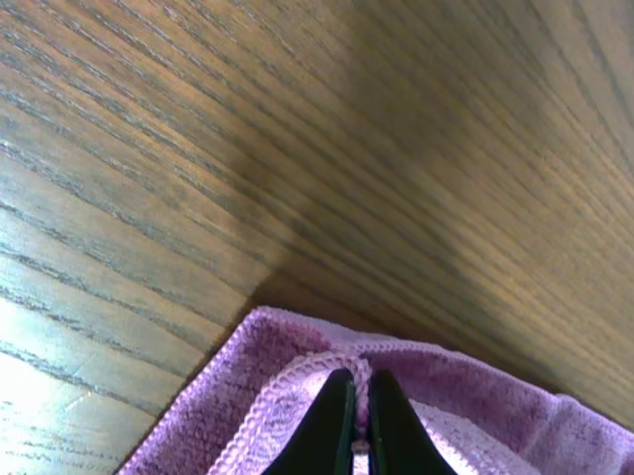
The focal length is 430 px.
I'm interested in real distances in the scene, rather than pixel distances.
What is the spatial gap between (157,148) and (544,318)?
7.04 inches

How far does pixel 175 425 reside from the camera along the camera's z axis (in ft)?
0.47

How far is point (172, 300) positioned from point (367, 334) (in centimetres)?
7.0

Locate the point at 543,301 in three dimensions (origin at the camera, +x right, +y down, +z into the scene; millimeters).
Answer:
(105, 30, 190)

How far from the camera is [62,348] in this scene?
0.13m

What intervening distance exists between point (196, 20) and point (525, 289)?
0.16 m

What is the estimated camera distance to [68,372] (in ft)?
0.43

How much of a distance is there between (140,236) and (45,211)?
0.02m

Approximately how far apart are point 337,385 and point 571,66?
0.15 meters

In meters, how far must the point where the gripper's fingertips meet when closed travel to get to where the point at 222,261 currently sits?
0.06

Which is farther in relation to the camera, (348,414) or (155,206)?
(155,206)

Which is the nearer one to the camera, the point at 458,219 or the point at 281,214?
the point at 281,214

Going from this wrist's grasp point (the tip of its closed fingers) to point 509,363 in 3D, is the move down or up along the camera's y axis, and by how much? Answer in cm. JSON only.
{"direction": "down", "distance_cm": 2.5}

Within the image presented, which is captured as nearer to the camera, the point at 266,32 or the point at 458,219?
the point at 266,32

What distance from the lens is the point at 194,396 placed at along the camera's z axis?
0.14 meters

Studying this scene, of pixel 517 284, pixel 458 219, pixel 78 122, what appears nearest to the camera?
pixel 78 122

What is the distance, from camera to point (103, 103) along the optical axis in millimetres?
114

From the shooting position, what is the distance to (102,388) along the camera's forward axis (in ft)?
0.44

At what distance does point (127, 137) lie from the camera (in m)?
0.12

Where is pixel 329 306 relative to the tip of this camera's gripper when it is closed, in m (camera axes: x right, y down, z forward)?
(-0.003, -0.009, 0.058)

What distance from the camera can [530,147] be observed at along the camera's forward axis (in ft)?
0.53

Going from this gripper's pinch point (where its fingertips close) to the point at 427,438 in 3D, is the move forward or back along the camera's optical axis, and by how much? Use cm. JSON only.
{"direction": "back", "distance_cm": 3.2}

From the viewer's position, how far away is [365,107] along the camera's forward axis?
13.6 cm

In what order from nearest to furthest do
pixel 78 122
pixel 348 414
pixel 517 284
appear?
pixel 348 414 < pixel 78 122 < pixel 517 284

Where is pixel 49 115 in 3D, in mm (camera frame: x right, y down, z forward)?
(-65, -30, 111)

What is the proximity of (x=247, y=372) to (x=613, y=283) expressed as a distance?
185 mm

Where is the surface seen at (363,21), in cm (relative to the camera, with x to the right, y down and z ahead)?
(1.4, -6.5, 12.9)
